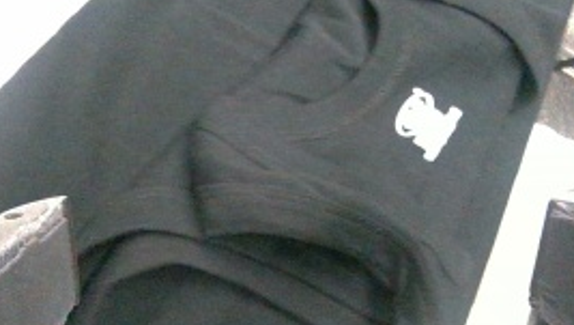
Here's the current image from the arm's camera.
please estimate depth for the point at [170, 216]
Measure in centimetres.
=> 15.5
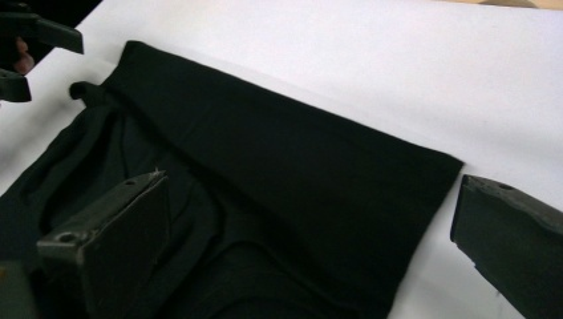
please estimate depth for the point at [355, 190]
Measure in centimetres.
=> 17.1
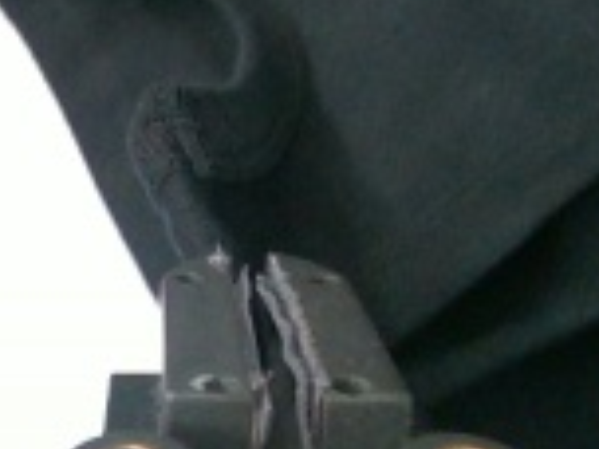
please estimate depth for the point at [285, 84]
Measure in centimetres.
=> 18.2
